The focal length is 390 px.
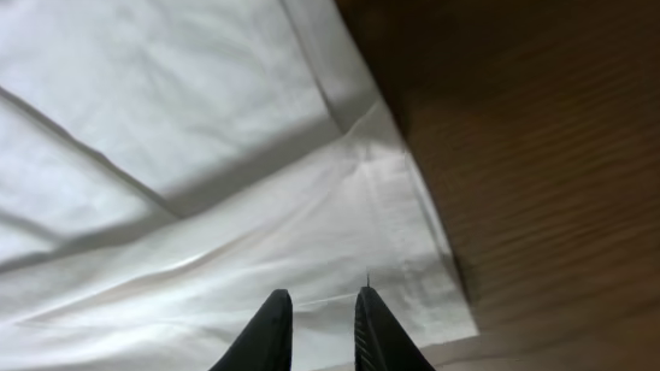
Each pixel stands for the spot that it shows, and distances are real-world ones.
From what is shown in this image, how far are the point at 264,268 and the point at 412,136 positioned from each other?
10.0 centimetres

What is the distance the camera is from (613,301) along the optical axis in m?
0.18

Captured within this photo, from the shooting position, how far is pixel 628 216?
173 millimetres

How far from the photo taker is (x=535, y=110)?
170mm

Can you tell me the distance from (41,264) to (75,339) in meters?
0.05

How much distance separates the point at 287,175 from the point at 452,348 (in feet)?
0.39

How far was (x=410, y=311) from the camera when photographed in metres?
0.20

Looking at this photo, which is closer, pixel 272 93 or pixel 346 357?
pixel 272 93

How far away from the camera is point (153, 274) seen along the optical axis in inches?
8.39

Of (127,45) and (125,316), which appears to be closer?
(127,45)

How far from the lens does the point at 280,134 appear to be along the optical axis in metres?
0.19

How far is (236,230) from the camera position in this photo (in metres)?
0.20

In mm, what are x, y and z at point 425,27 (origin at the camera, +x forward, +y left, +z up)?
(171, -42, 70)

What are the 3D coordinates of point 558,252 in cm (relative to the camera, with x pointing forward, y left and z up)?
(18.0, -10.4, -3.0)

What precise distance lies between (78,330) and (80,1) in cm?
18.3

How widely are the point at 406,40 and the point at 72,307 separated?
234mm

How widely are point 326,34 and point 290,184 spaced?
0.239 feet

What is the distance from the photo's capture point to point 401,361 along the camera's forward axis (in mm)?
62

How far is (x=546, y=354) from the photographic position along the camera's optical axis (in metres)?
0.19

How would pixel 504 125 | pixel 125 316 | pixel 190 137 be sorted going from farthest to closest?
pixel 125 316 → pixel 190 137 → pixel 504 125

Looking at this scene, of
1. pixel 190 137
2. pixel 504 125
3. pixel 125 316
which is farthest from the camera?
pixel 125 316

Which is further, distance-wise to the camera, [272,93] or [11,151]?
[11,151]

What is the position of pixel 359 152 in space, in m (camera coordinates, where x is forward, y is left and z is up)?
(0.185, -0.014, 0.016)
